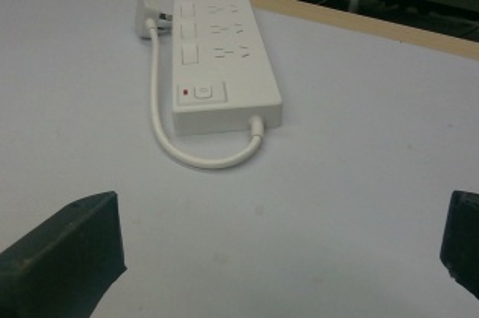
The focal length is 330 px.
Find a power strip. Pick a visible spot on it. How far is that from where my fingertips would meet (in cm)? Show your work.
Where the fingertips would meet: pixel (275, 200), depth ≈ 11.2 cm
Power strip: pixel (225, 84), depth ≈ 26.6 cm
Ahead = object depth - fingertip depth = 26.6 - 11.2 = 15.4 cm
Right of the fingertips ≈ -2.9 cm
Down from the fingertips ≈ -8.5 cm
Total distance = √(ahead² + right² + down²) = √(15.4² + (-2.9)² + (-8.5)²) = 17.8 cm
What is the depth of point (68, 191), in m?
0.226
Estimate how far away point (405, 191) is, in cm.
23.4
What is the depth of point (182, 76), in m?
0.272
